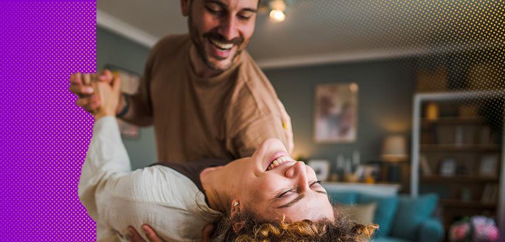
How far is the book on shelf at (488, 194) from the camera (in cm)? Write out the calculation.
Endpoints: (488, 183), (488, 203)
Physical size ≈ 24.2 cm
Size in the image = 203 - 183 = 20 px
Focal length ≈ 350 px
Distance = focal length · physical size / size in the image = 350 · 24.2 / 20 = 423.5 cm
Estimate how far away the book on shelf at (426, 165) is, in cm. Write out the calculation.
Endpoints: (421, 154), (428, 175)
Physical size ≈ 29.1 cm
Size in the image = √((428 - 421)² + (175 - 154)²) = 22 px
Distance = focal length · physical size / size in the image = 350 · 29.1 / 22 = 463.0 cm
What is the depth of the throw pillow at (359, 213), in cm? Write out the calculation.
Endpoints: (338, 208), (376, 206)
Physical size ≈ 34.1 cm
Size in the image = √((376 - 338)² + (208 - 206)²) = 38 px
Distance = focal length · physical size / size in the image = 350 · 34.1 / 38 = 314.1 cm
